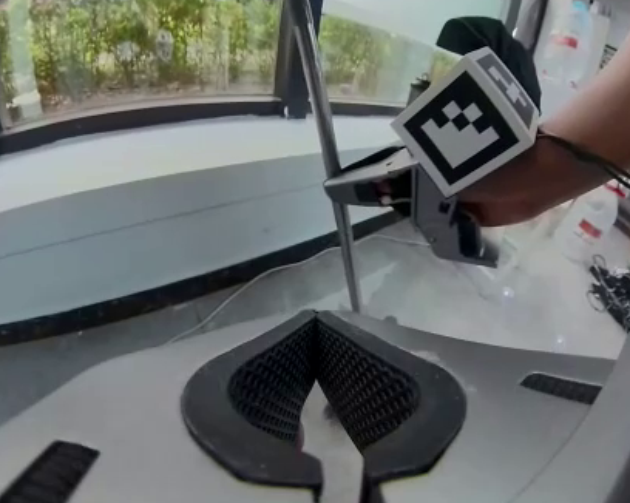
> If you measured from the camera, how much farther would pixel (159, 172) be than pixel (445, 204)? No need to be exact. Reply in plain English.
Pixel (159, 172) sits 19 cm further back.
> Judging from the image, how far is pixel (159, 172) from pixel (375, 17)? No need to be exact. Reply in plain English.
Around 93 cm, point to point.
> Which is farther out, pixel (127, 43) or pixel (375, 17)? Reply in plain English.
Pixel (375, 17) is the more distant one.
